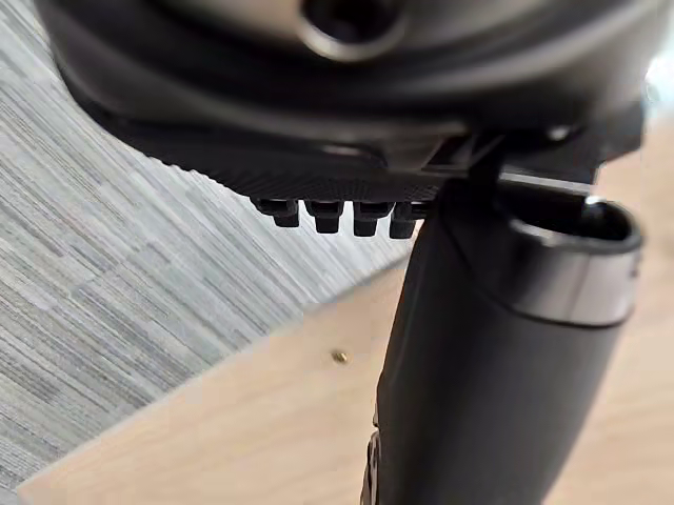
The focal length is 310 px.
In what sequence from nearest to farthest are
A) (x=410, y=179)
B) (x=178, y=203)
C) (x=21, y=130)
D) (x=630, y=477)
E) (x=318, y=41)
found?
1. (x=318, y=41)
2. (x=410, y=179)
3. (x=630, y=477)
4. (x=21, y=130)
5. (x=178, y=203)

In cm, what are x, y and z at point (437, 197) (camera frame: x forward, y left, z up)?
(6.2, -1.7, 1.4)

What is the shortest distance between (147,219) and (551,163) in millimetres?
988

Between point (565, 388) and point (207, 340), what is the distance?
0.90 m

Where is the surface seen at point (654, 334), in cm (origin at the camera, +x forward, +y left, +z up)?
(14.0, -13.7, -3.0)

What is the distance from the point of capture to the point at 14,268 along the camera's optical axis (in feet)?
1.97

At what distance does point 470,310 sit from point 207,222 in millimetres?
1076

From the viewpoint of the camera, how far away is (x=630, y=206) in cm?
16.8

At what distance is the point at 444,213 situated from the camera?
5.7 centimetres

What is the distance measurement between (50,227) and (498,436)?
0.93 meters

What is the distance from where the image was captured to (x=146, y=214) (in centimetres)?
84.8

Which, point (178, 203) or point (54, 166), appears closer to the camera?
point (54, 166)

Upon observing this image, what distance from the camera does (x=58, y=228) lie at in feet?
2.25

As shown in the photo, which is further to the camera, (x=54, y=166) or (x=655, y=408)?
(x=54, y=166)

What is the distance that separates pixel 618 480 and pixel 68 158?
1074 millimetres

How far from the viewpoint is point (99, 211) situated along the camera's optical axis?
0.76 m

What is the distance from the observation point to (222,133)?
0.05 m

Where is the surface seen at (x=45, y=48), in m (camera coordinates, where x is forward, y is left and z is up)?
(0.817, 0.821, 0.594)

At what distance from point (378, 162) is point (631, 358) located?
0.16m

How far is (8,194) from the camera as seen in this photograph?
64.2cm

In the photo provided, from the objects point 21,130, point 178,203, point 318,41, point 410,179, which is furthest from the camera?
point 178,203

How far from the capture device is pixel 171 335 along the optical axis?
766 mm

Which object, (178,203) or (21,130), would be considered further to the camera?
(178,203)
